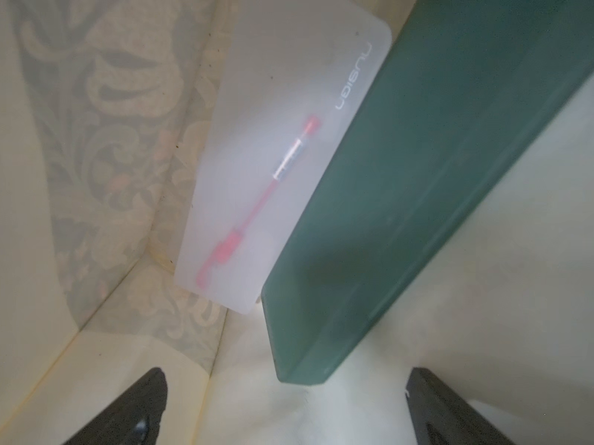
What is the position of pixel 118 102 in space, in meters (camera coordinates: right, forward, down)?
(-0.094, 0.130, -0.059)

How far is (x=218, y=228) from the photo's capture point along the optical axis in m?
0.167

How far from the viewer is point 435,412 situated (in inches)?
2.99

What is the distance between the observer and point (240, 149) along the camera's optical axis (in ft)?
0.474

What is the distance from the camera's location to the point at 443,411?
0.072 metres

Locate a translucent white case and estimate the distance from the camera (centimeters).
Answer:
[268, 154], 14.1 centimeters

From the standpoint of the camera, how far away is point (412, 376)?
0.089 meters

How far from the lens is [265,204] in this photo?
151 mm

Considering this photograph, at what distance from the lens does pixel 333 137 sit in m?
0.131

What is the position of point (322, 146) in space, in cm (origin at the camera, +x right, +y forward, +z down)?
(1.3, 13.3, -3.7)

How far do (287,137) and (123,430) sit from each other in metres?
0.126

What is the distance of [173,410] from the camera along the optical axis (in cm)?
14.4
